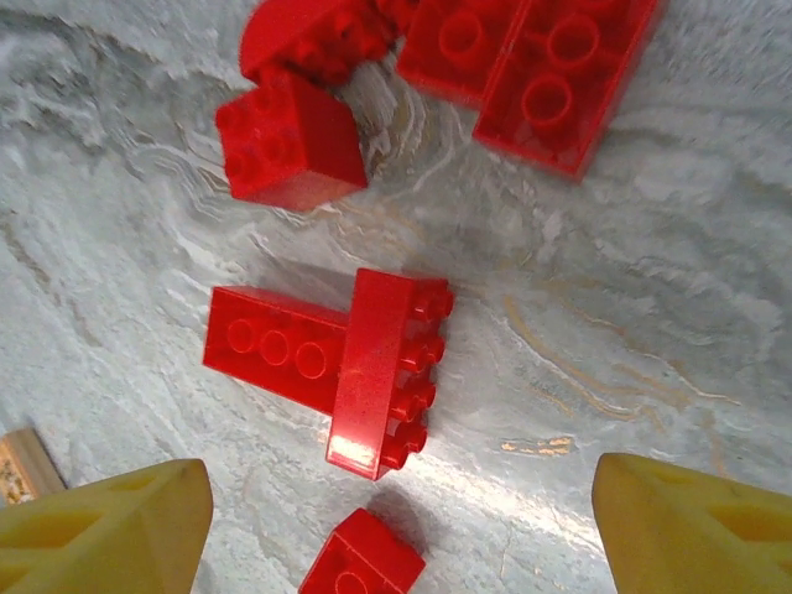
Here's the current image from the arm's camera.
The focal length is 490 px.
**Question:** Find the gripper displacement, left-right and up-down in the camera view, that aligns it with the small red brick at (365, 557). (Unit: mm) Digits only. Count right and down as positive.
**Answer:** [-12, 74]

**Question:** Please tell me the depth of the small red brick at (365, 557) as seen from the camera. (Unit: mm) Digits only.
**Answer:** 159

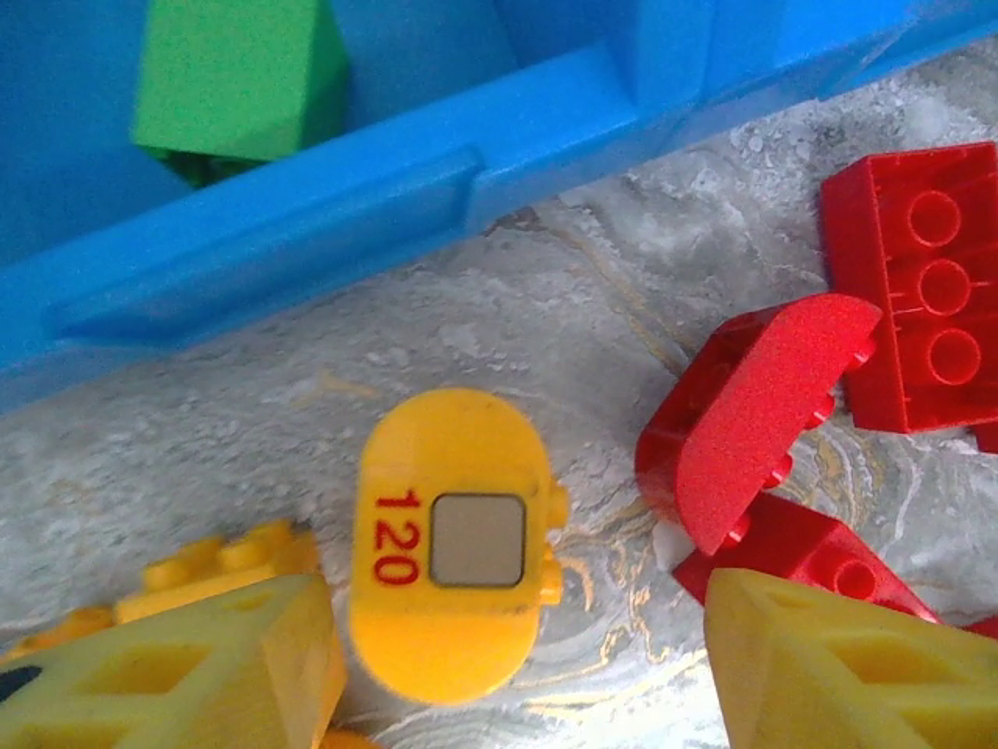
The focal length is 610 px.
**Question:** Please tell me the depth of the orange brick at (451, 545) as seen from the camera. (Unit: mm) Digits only.
**Answer:** 121

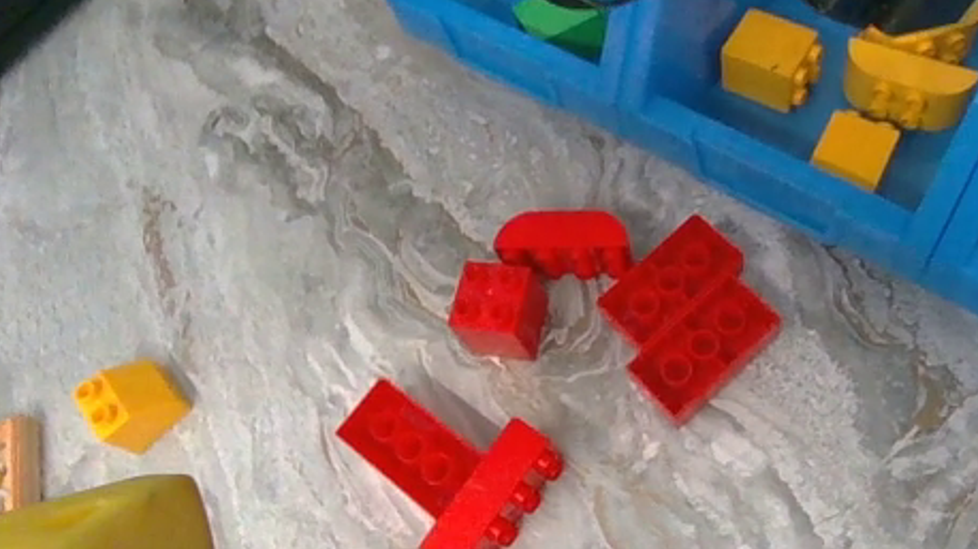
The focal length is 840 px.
**Question:** Please tell me the depth of the stray orange brick at (129, 404) as seen from the camera. (Unit: mm) Digits only.
**Answer:** 380

